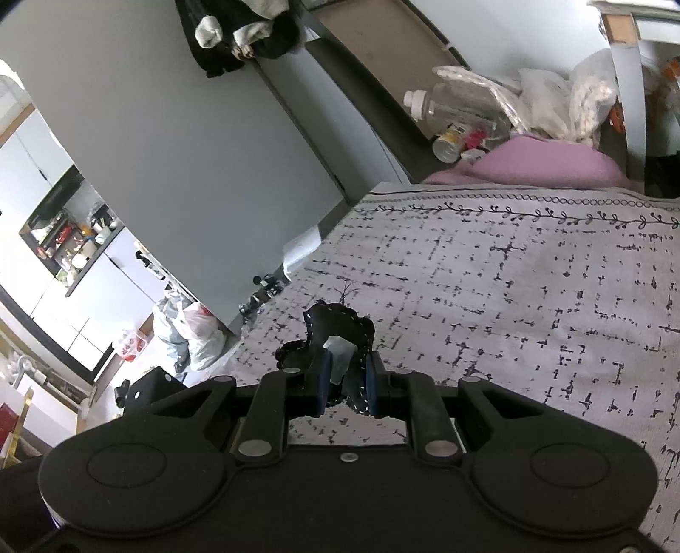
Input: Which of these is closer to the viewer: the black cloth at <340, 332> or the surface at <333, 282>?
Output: The nearer one is the black cloth at <340, 332>.
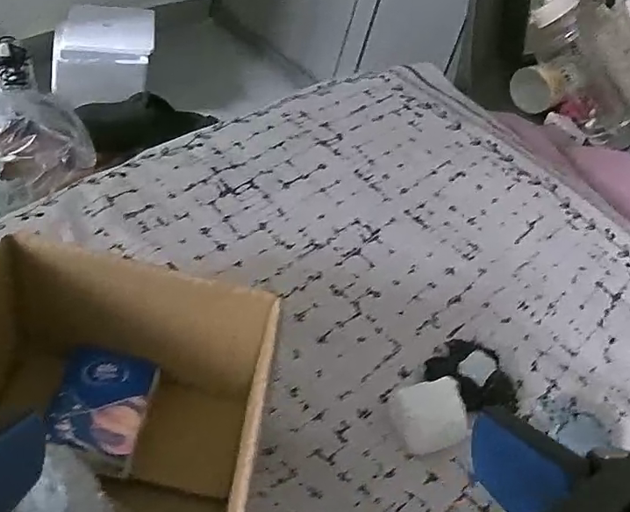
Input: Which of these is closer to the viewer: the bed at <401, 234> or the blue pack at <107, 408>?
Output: The nearer one is the blue pack.
